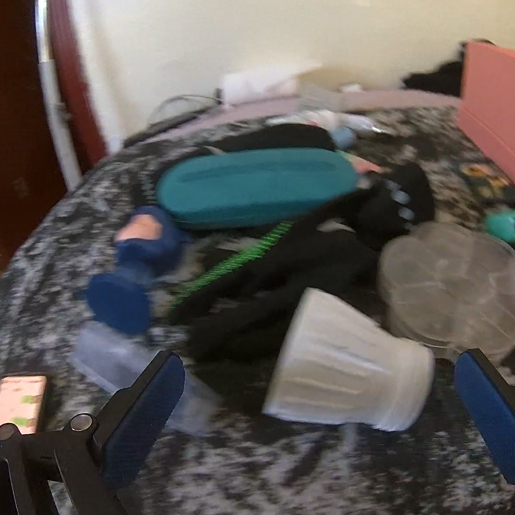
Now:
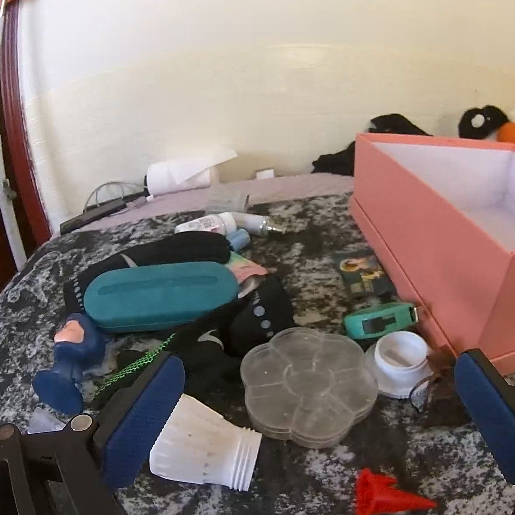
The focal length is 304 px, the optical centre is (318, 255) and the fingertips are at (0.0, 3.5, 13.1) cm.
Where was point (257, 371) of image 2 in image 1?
[403, 267]
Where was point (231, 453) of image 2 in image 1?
[396, 373]
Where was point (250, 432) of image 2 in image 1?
[414, 344]
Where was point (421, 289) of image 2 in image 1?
out of view
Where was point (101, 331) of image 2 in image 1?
[180, 227]
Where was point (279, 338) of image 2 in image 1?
[422, 230]
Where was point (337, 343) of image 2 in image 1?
[489, 243]
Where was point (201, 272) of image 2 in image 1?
[312, 158]
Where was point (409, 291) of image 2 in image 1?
out of view
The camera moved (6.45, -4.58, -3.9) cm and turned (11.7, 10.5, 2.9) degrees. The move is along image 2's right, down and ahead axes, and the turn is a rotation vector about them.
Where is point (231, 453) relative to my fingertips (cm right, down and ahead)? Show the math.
Match in image 1: (396, 373)
Lens distortion: too large to triangulate
Depth ≈ 14.8 cm
Right of the camera ≈ -5.2 cm
Down from the camera ≈ 11.9 cm
From the fingertips = (right, down, depth) - fingertips = (-5.2, 11.9, 14.8) - (0.0, 3.5, 13.1) = (-5.2, 8.4, 1.7) cm
Between the fingers? no
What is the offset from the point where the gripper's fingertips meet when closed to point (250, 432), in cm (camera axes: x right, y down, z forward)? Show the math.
Match in image 1: (414, 344)
Lens distortion: too large to triangulate
Depth ≈ 16.4 cm
Right of the camera ≈ -4.3 cm
Down from the camera ≈ 11.2 cm
From the fingertips = (right, down, depth) - fingertips = (-4.3, 11.2, 16.4) - (0.0, 3.5, 13.1) = (-4.3, 7.7, 3.3) cm
Between the fingers? no
